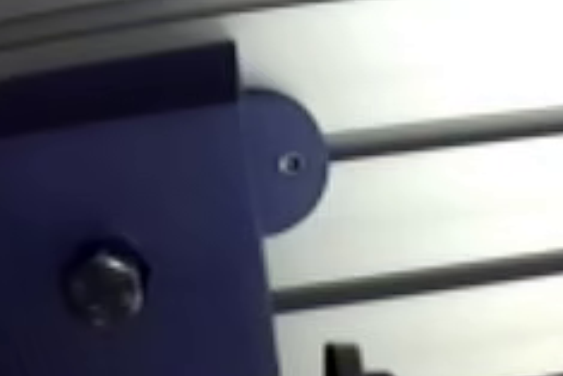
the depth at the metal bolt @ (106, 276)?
~8.2 inches
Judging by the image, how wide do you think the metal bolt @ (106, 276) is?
~0.7 inches
